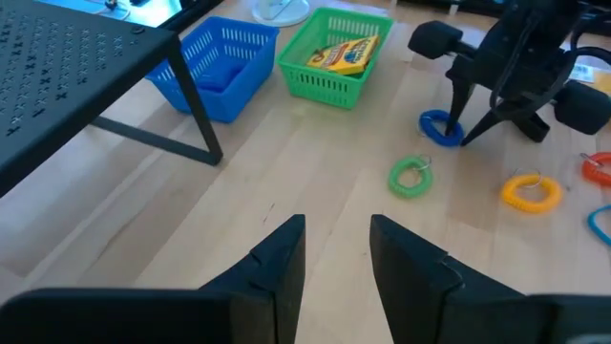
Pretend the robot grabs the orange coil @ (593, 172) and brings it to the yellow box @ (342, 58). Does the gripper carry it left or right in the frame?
left
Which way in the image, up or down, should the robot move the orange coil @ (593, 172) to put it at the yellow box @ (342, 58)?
up
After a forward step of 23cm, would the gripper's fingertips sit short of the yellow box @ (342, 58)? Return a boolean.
true
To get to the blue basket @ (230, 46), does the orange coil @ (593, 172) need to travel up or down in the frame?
up
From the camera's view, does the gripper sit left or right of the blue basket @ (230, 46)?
right
